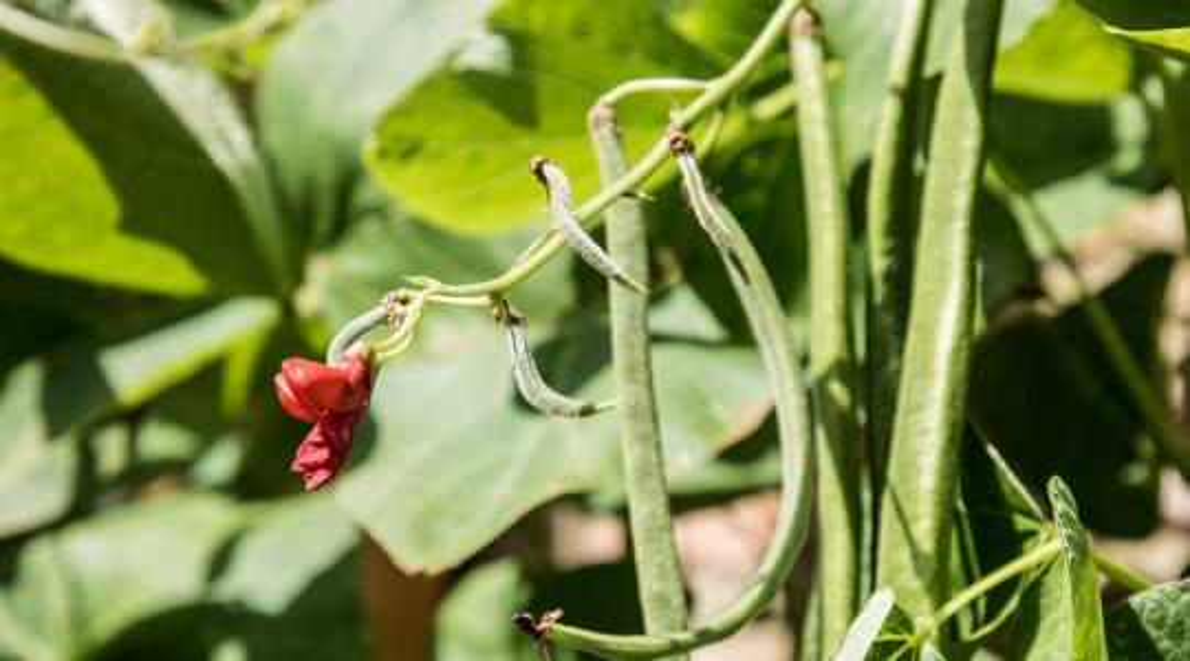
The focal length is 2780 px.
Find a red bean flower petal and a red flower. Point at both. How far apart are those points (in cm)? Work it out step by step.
Red bean flower petal: at (329, 384), depth ≈ 46.7 cm
Red flower: at (325, 410), depth ≈ 47.0 cm
Gap across the image ≈ 0.5 cm
Depth gap = 47.0 - 46.7 = 0.3 cm
Total distance = √(gap across the image² + depth gap²) = √(0.5² + 0.3²) = 0.6 cm
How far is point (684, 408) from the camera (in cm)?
66.0
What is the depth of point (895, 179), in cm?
53.1
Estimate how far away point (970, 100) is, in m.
0.52
